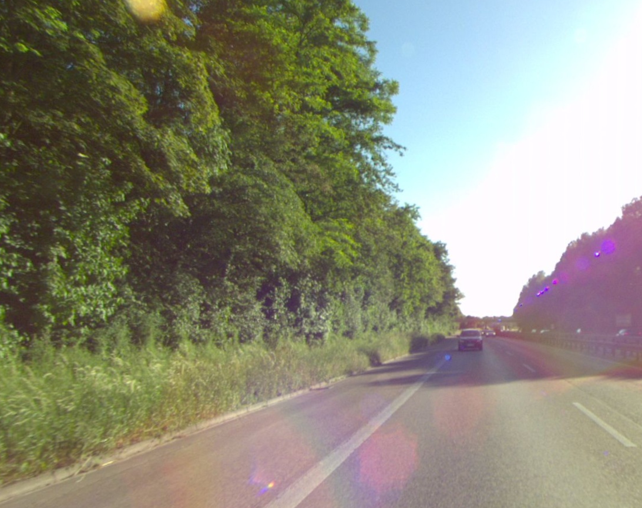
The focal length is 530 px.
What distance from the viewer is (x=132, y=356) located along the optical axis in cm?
1484

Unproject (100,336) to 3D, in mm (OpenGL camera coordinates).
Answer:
(-4557, -1938, -13641)

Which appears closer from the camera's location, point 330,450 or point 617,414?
point 330,450

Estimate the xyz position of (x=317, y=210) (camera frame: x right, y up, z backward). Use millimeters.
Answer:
(209, 2478, -34336)

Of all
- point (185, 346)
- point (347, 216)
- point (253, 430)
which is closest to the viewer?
point (253, 430)

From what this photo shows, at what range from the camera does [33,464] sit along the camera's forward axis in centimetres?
689

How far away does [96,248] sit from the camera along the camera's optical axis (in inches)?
529

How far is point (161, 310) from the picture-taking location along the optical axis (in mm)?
16690

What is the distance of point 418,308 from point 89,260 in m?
57.6

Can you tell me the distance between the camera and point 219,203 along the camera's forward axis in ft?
54.5

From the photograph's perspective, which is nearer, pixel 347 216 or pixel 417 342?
pixel 347 216

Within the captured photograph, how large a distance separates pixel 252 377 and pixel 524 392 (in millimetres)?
6405

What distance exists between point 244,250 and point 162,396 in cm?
1033

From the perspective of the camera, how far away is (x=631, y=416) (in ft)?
26.3

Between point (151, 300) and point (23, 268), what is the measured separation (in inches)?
170

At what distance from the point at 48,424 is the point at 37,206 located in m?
7.34

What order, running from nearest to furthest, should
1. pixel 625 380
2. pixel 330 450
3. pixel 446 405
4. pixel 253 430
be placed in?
pixel 330 450 → pixel 253 430 → pixel 446 405 → pixel 625 380

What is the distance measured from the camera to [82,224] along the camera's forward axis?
42.8ft

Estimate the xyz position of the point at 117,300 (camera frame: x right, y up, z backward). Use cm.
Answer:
(-467, -126, -1523)

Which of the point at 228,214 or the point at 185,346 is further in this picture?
the point at 228,214

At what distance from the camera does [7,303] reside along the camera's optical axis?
13.4m

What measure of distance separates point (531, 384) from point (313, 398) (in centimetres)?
584

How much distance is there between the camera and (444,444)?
23.8ft
